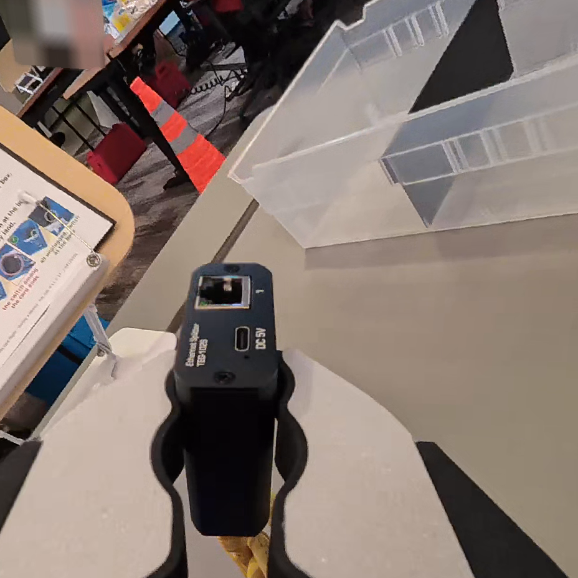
More than 4 cm between the camera and the small black switch at (228,365)? yes
More than 11 cm between the camera and the grey table at (539,443)? yes
More than 82 cm between the camera and the wooden board at (97,187)? no
More than 6 cm between the camera and the empty ethernet port at (223,291)? yes
More than 26 cm between the camera and the spot at pixel (367,109)? yes
More than 11 cm between the camera and the spot at pixel (440,552)? no
